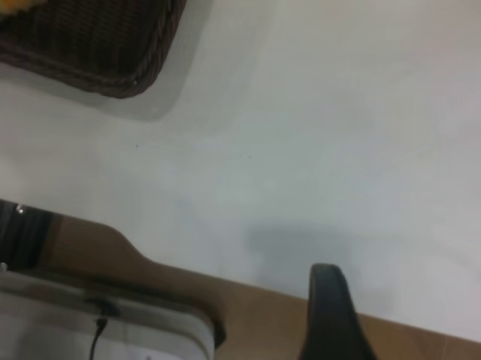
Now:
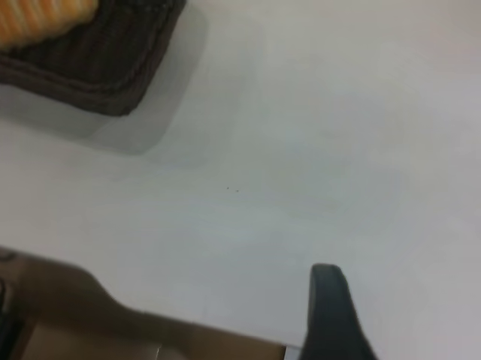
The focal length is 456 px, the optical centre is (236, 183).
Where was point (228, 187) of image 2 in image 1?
[239, 153]
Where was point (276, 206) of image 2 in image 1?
[285, 171]
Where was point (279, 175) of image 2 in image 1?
[288, 140]
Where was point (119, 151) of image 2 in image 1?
[135, 117]
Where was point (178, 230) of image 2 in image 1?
[195, 195]
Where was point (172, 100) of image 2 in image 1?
[183, 61]
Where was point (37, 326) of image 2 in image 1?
hidden
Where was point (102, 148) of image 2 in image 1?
[119, 115]
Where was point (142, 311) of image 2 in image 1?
[167, 266]
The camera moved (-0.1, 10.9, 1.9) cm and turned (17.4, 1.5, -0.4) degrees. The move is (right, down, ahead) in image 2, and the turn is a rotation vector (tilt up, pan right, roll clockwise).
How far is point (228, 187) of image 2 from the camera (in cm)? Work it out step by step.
Match in image 1: (239, 153)
Lens distortion: small
With the camera's turn undone = (239, 153) rotated by (-17.4, -1.5, 0.4) degrees = (227, 294)
Disparity in y = 294 − 187 = 107 px
Pixels from centre = 294 − 183 = 111 px
Depth = (focal length × move down − pixels from centre × move ahead) / disparity = (456 × 10.9 − 111 × 1.9) / 107 = (4970.4 − 210.9) / 107 = 4759.5 / 107 = 44.5 cm
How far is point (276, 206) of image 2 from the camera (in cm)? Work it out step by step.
Match in image 1: (285, 171)
Lens distortion: small
With the camera's turn undone = (285, 171) rotated by (-17.4, -1.5, 0.4) degrees = (274, 313)
Disparity in y = 313 − 206 = 107 px
Pixels from centre = 313 − 183 = 130 px
Depth = (focal length × move down − pixels from centre × move ahead) / disparity = (456 × 10.9 − 130 × 1.9) / 107 = (4970.4 − 247) / 107 = 4723.4 / 107 = 44.1 cm
